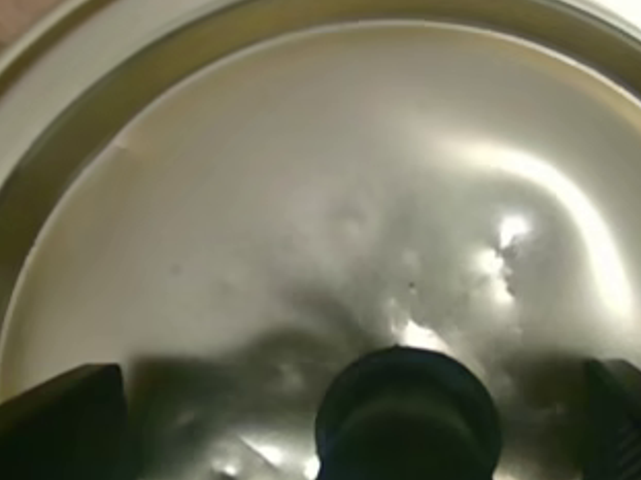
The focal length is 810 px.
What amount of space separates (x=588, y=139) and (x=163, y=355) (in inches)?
2.99

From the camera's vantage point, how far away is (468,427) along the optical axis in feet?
0.360

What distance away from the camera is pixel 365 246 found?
0.126 meters

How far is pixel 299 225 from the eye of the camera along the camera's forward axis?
5.06 inches

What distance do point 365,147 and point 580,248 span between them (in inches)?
1.48

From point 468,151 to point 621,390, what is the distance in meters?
0.045

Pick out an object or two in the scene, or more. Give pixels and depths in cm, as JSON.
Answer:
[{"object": "black knob", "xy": [407, 464], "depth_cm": 9.9}]

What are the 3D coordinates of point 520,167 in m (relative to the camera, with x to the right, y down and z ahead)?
(0.032, -0.012, 0.125)

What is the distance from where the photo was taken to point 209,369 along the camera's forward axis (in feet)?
0.426

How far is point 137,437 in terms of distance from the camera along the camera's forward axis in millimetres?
133

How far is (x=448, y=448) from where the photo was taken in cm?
9.8

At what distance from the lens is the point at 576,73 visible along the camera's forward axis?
0.413 feet

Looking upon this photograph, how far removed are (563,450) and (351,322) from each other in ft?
0.126

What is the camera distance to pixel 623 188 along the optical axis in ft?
0.407

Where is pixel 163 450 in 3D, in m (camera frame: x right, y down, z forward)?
(-0.024, 0.033, 0.132)
